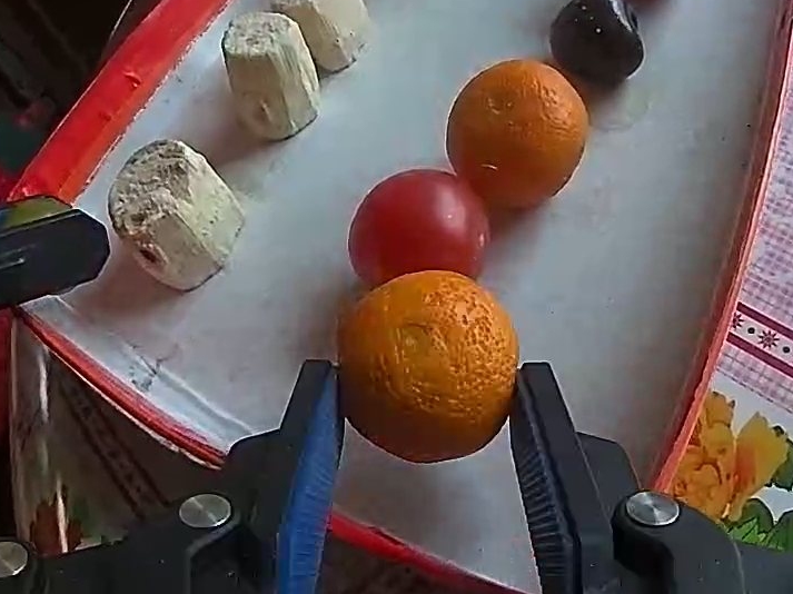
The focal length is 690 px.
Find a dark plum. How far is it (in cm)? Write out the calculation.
Location: (596, 37)
Edge pixels: (565, 4), (631, 76)
Size in pixels = sqrt((631 - 565)**2 + (76 - 4)**2) = 98 px
Actual size ~ 2.7 cm
Depth = focal length * actual size / size in pixels = 690 * 2.7 / 98 = 19.0 cm
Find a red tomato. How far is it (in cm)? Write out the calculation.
Location: (418, 226)
Edge pixels: (349, 233), (487, 218)
Size in pixels = sqrt((487 - 349)**2 + (233 - 218)**2) = 139 px
Actual size ~ 3.2 cm
Depth = focal length * actual size / size in pixels = 690 * 3.2 / 139 = 15.9 cm
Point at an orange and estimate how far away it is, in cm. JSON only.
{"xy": [429, 363], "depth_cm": 11.0}
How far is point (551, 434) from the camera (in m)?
0.097
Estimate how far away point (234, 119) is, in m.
0.228
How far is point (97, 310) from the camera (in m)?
0.194
